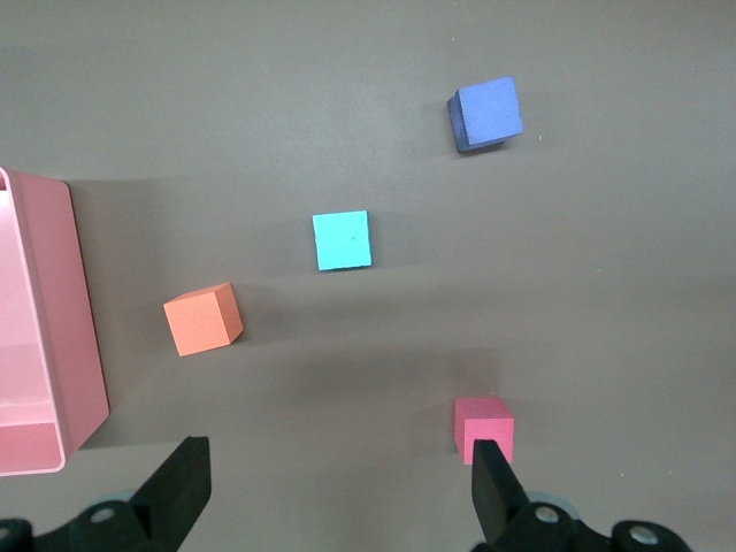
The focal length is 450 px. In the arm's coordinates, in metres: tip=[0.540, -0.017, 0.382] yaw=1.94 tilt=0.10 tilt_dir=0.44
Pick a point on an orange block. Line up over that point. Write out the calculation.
Orange block: pixel (205, 321)
Going straight down, the gripper lands at: (360, 271)
Offset right in the picture ~ -0.172 m
Offset up in the picture ~ -0.041 m
Picture right, in the arm's axes = (cos(yaw), sin(yaw)) = (cos(1.94), sin(1.94)) = (-0.361, 0.933)
Picture up, in the arm's axes = (-sin(yaw), cos(yaw)) = (-0.933, -0.361)
Move = offset right * picture right + offset up * picture up = -0.172 * (-0.361, 0.933) + (-0.041) * (-0.933, -0.361) = (0.100, -0.146) m
Target = tip + move = (0.540, -0.017) + (0.100, -0.146) = (0.640, -0.163) m
Distance to move = sqrt(0.100**2 + (-0.146)**2) = 0.177 m
Lined up already (within 0.02 m)? 0.177 >= 0.02, so no
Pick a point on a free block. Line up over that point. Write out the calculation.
Free block: pixel (484, 109)
Going straight down, the gripper lands at: (360, 271)
Offset right in the picture ~ 0.133 m
Offset up in the picture ~ 0.176 m
Picture right, in the arm's axes = (cos(yaw), sin(yaw)) = (cos(1.94), sin(1.94)) = (-0.361, 0.933)
Picture up, in the arm's axes = (-sin(yaw), cos(yaw)) = (-0.933, -0.361)
Move = offset right * picture right + offset up * picture up = 0.133 * (-0.361, 0.933) + 0.176 * (-0.933, -0.361) = (-0.212, 0.061) m
Target = tip + move = (0.540, -0.017) + (-0.212, 0.061) = (0.328, 0.044) m
Distance to move = sqrt((-0.212)**2 + 0.061**2) = 0.221 m
Lined up already (within 0.02 m)? 0.221 >= 0.02, so no
